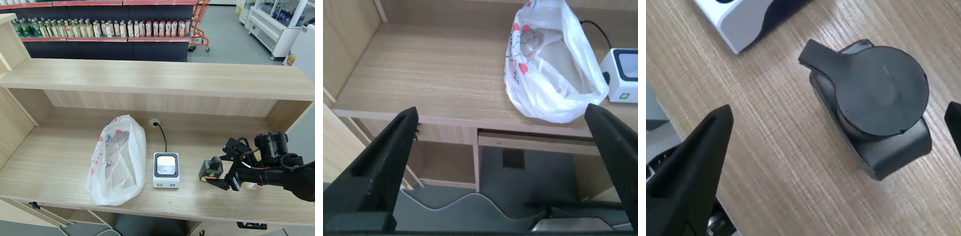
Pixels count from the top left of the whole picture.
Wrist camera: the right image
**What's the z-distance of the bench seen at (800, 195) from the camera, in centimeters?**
It's 21.5 cm away.

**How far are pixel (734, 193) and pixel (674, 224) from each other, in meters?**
About 0.157 m, straight-line.

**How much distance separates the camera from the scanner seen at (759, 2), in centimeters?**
It's roughly 19.4 cm from the lens.

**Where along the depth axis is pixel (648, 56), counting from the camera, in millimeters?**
It's about 249 mm away.

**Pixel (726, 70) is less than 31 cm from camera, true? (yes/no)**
Yes

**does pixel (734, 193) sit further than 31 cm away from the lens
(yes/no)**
No

